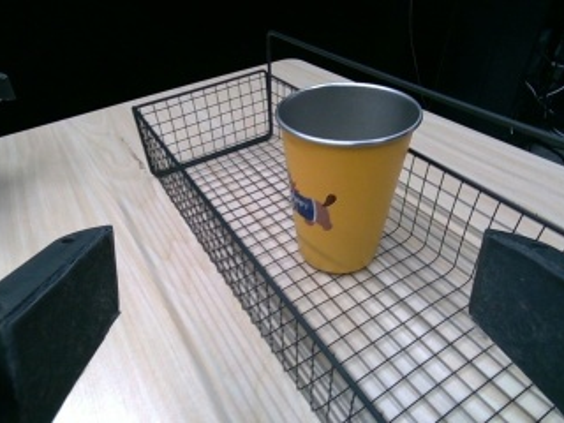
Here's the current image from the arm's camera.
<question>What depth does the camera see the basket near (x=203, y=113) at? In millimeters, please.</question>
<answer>510mm.</answer>
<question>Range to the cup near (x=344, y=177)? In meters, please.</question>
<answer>0.216m.</answer>
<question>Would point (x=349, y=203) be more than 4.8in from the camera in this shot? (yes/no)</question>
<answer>Yes.</answer>
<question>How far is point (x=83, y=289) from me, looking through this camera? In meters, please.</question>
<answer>0.071m.</answer>
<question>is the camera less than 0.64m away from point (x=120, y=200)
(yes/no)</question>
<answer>Yes.</answer>
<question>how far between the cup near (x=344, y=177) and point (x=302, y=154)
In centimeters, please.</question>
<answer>2.7cm.</answer>
